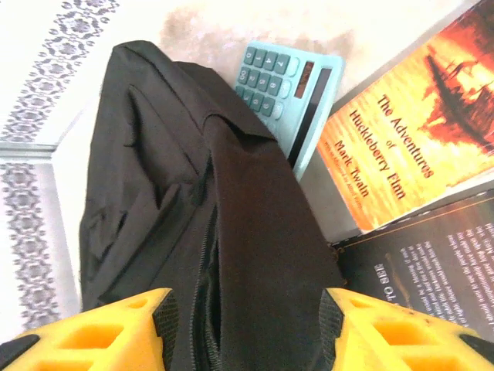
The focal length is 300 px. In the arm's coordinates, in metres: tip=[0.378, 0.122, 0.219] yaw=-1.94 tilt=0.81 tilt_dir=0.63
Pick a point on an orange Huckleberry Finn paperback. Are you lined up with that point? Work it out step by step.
Orange Huckleberry Finn paperback: at (409, 131)
Where the gripper would land if lowered vertically: (410, 222)
Gap right in the picture ≈ 0.001 m
Gap up in the picture ≈ 0.071 m
Picture right, in the arm's axes = (cos(yaw), sin(yaw)) = (cos(-1.94), sin(-1.94)) = (-0.361, -0.933)
Picture up, in the arm's axes = (-sin(yaw), cos(yaw)) = (0.933, -0.361)
Move = gap right × picture right + gap up × picture up = 0.001 × (-0.361, -0.933) + 0.071 × (0.933, -0.361) = (0.066, -0.027) m
New position = tip + move = (0.378, 0.122) + (0.066, -0.027) = (0.444, 0.095) m
Length of the move = √(0.066² + (-0.027)²) = 0.071 m
Lined up (within 0.02 m)? 0.071 ≥ 0.02, so no
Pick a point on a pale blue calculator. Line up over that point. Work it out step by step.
Pale blue calculator: at (289, 86)
Where the gripper would land if lowered vertically: (410, 222)
Gap right in the picture ≈ -0.103 m
Gap up in the picture ≈ 0.123 m
Picture right, in the arm's axes = (cos(yaw), sin(yaw)) = (cos(-1.94), sin(-1.94)) = (-0.361, -0.933)
Picture up, in the arm's axes = (-sin(yaw), cos(yaw)) = (0.933, -0.361)
Move = gap right × picture right + gap up × picture up = -0.103 × (-0.361, -0.933) + 0.123 × (0.933, -0.361) = (0.152, 0.052) m
New position = tip + move = (0.378, 0.122) + (0.152, 0.052) = (0.530, 0.174) m
Length of the move = √(0.152² + 0.052²) = 0.161 m
Lined up to begin with (within 0.02 m)? 0.161 ≥ 0.02, so no
